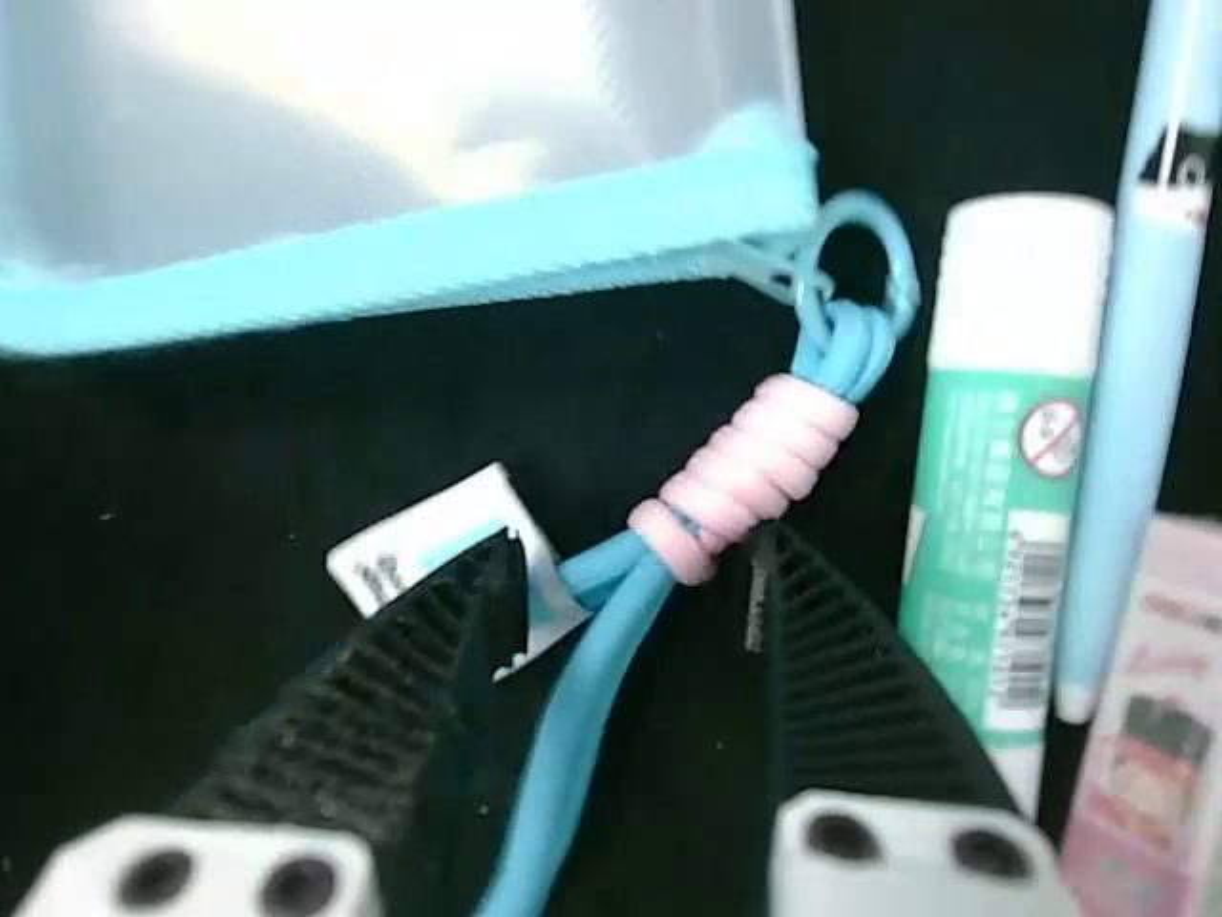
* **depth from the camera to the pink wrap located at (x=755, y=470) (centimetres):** 13
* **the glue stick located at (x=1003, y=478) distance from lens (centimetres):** 12
